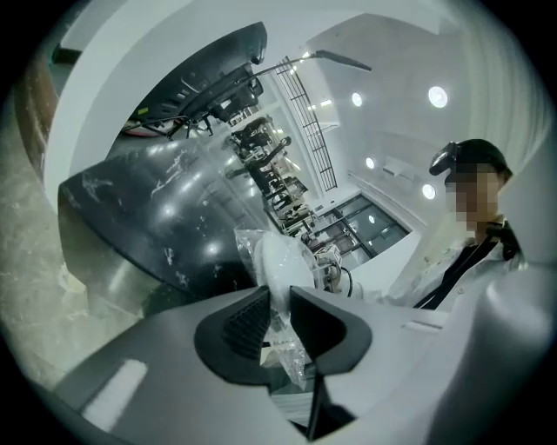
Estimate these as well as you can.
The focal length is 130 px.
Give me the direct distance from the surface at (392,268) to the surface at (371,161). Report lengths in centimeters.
About 470.0 centimeters apart.
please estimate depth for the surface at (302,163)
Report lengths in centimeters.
Approximately 637.2 centimeters.
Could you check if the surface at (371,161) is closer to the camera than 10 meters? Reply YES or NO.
YES
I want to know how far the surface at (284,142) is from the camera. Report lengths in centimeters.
I'd estimate 192.8 centimeters.
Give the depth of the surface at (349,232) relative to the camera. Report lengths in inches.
The camera is 221.0 inches from the surface at (349,232).
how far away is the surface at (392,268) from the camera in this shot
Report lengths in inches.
About 135.1 inches from the camera.
